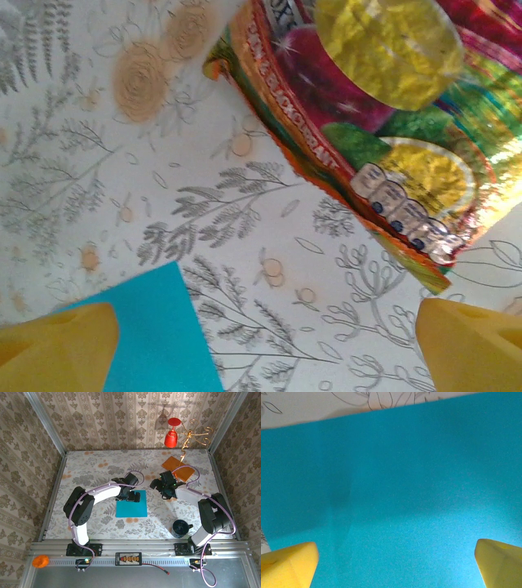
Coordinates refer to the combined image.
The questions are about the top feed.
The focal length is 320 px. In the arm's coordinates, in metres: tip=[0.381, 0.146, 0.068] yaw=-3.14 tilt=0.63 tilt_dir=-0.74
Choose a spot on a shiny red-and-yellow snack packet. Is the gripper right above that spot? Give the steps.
Shiny red-and-yellow snack packet: at (383, 115)
Spot straight below the gripper: (323, 272)
Error right in the image ≈ 0.030 m
Error up in the image ≈ 0.060 m
Image right, in the arm's axes = (cos(yaw), sin(yaw)) = (cos(-3.14), sin(-3.14)) = (-1.000, -0.002)
Image up, in the arm's axes = (-sin(yaw), cos(yaw)) = (0.002, -1.000)
Move = error right × image right + error up × image up = 0.030 × (-1.000, -0.002) + 0.060 × (0.002, -1.000) = (-0.030, -0.060) m
Target = tip + move = (0.381, 0.146) + (-0.030, -0.060) = (0.351, 0.086) m
Distance to move = √((-0.030)² + (-0.060)²) = 0.067 m
Lined up (within 0.02 m)? 0.067 ≥ 0.02, so no
